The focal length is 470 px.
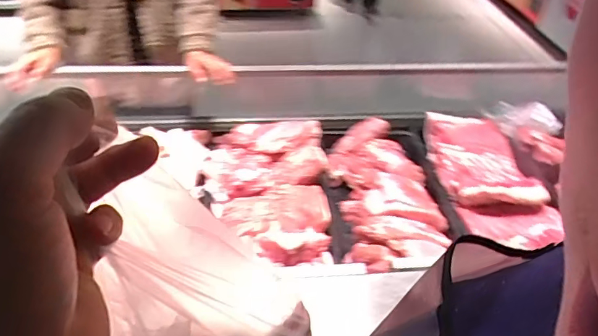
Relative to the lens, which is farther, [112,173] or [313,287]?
[313,287]

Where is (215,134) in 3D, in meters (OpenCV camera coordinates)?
(-0.246, -0.098, 1.406)

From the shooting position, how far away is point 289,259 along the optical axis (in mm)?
1031

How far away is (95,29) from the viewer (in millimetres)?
1279

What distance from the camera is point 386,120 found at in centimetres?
150.9

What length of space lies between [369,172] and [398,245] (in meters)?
0.33

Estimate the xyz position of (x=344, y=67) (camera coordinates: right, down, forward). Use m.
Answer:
(0.133, -0.293, 1.387)

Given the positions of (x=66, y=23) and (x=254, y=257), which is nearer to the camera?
(x=254, y=257)

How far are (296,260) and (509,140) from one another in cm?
81.9

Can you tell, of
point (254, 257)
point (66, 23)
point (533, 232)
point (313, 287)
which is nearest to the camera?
point (313, 287)

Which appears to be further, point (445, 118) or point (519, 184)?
point (445, 118)

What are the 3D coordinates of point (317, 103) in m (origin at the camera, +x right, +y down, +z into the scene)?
(0.055, -0.196, 1.439)

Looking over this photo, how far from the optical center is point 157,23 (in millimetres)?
1291

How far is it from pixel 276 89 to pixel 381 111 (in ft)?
1.22

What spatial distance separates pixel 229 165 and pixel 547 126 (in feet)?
3.09

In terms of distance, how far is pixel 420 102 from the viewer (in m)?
1.51

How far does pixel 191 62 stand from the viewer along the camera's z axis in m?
1.27

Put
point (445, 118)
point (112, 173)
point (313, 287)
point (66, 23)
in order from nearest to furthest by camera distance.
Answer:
point (112, 173) → point (313, 287) → point (66, 23) → point (445, 118)

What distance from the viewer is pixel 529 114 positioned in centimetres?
142.1

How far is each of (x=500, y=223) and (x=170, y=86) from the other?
37.69 inches

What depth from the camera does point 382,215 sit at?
116.3 cm

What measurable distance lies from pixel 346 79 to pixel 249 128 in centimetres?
32.1

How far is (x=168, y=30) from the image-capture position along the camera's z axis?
1297mm
